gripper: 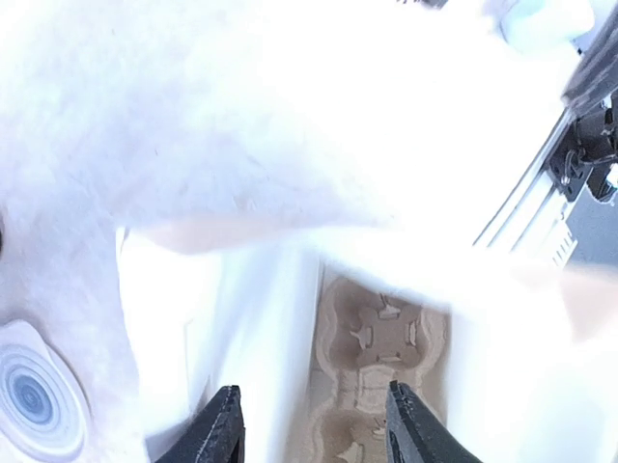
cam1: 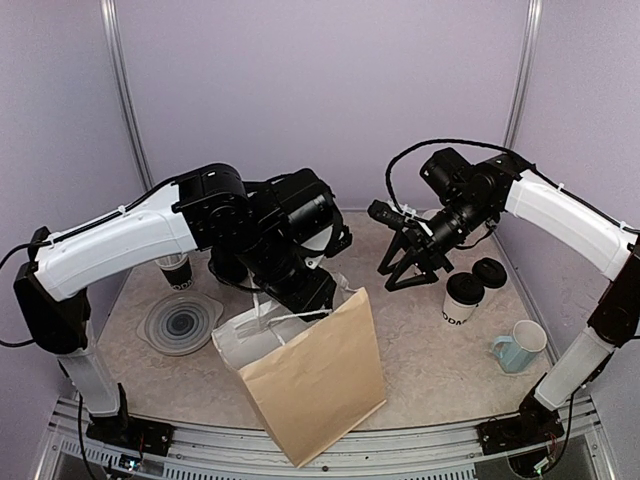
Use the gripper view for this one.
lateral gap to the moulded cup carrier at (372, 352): right: 6.2 cm
